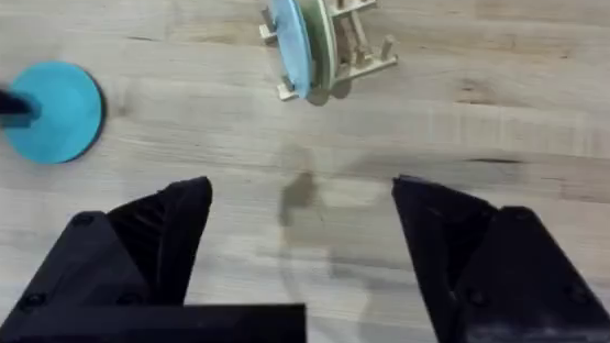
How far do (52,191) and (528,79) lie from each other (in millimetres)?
532

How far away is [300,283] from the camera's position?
0.43 metres

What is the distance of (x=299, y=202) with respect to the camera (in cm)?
43.2

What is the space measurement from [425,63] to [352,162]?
0.13 m

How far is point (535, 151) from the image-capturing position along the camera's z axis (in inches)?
16.50

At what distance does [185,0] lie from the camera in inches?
17.48

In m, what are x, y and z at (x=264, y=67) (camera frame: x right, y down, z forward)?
(-0.045, -0.114, 0.437)

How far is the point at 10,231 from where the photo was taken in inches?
17.68

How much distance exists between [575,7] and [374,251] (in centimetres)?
33.3

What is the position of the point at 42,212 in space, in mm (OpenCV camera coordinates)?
(-294, 46, 447)

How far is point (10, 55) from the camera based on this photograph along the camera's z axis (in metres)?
0.45

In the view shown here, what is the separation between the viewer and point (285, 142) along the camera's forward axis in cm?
43.4

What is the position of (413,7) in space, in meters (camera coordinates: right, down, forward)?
(0.117, -0.178, 0.430)

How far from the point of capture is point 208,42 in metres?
0.44

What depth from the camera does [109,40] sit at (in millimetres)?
448

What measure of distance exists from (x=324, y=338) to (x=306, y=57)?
286mm

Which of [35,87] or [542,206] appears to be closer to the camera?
[542,206]

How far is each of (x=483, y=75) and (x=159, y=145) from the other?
0.36m

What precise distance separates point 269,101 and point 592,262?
371 mm

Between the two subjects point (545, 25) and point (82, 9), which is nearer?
point (545, 25)

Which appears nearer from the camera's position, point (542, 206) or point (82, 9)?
point (542, 206)
